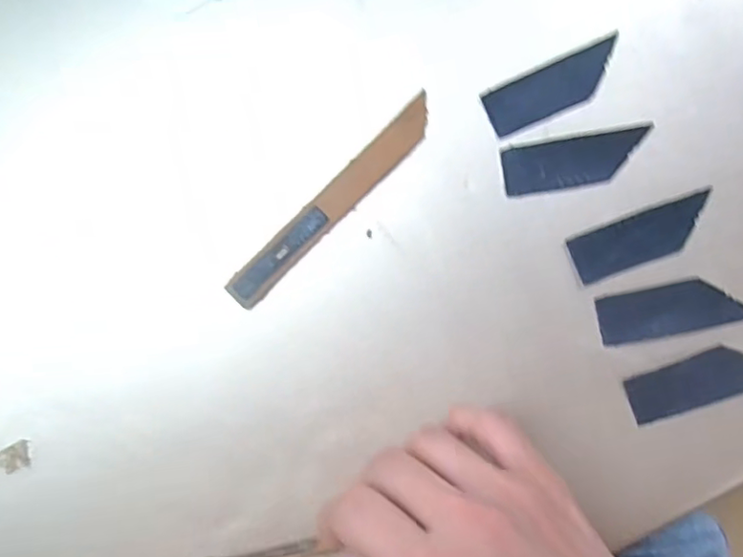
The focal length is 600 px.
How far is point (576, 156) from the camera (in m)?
0.271
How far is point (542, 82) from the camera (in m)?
0.273
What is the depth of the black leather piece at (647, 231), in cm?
26.8
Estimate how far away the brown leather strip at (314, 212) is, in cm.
27.9
